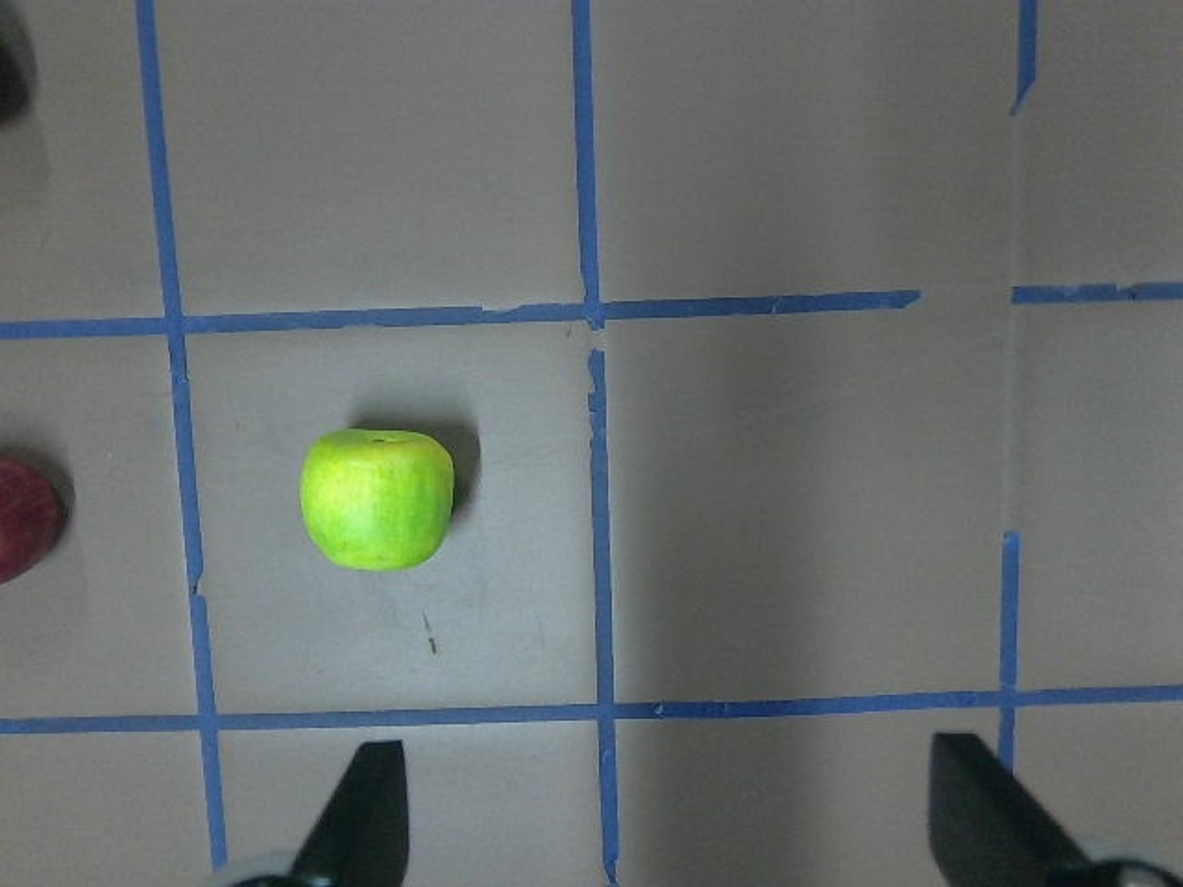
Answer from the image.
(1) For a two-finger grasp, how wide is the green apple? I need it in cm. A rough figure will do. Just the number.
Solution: 7
